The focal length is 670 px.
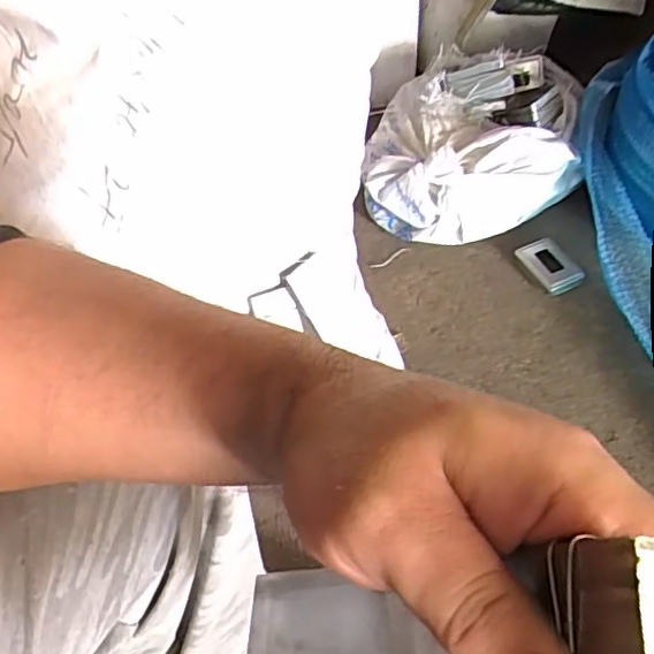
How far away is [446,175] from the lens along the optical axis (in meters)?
1.035

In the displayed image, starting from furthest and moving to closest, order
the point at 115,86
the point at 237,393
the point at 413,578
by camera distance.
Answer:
1. the point at 115,86
2. the point at 237,393
3. the point at 413,578

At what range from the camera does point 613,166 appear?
1.058 metres

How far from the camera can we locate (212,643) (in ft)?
2.015

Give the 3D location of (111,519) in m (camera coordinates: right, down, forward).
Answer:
(-0.113, 0.101, 0.347)

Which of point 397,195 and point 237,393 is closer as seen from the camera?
point 237,393

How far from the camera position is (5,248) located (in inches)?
11.74

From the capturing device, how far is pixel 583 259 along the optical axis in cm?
109.3

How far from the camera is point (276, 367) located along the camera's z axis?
23.4cm

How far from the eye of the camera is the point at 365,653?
0.263m

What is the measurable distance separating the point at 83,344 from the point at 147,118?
35.8 centimetres

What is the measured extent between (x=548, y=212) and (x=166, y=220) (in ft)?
2.429

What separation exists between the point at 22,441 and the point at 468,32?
46.10 inches

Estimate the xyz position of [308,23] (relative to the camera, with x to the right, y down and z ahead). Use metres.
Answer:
(-0.017, -0.278, 0.609)

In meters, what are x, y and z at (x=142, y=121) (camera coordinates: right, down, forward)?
(-0.156, -0.174, 0.564)

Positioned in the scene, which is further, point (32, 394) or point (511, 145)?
point (511, 145)

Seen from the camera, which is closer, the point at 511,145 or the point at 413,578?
the point at 413,578

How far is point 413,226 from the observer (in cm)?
106.8

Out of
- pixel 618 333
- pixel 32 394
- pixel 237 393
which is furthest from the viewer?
pixel 618 333

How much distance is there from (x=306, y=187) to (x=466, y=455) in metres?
0.556

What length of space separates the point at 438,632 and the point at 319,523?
0.043 m

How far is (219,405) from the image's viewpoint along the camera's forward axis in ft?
0.790
